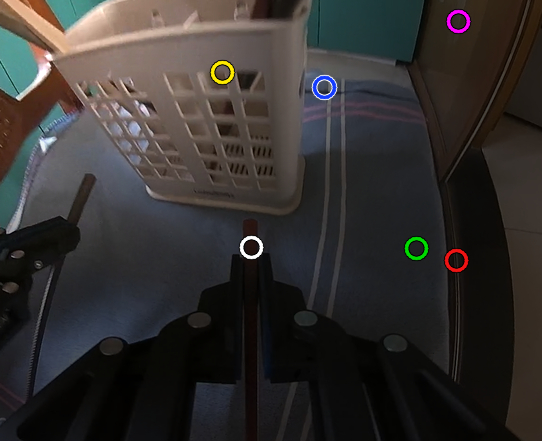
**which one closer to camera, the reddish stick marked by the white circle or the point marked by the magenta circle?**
The reddish stick marked by the white circle.

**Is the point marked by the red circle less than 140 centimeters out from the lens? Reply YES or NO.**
YES.

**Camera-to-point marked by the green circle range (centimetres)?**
17.9 centimeters.

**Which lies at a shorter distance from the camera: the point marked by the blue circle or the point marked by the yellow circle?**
The point marked by the yellow circle.

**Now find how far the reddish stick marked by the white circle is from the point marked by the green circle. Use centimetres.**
12.2 centimeters.

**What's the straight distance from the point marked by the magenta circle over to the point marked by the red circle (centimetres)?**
70.2 centimeters.

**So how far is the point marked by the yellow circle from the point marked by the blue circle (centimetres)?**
18.9 centimeters.

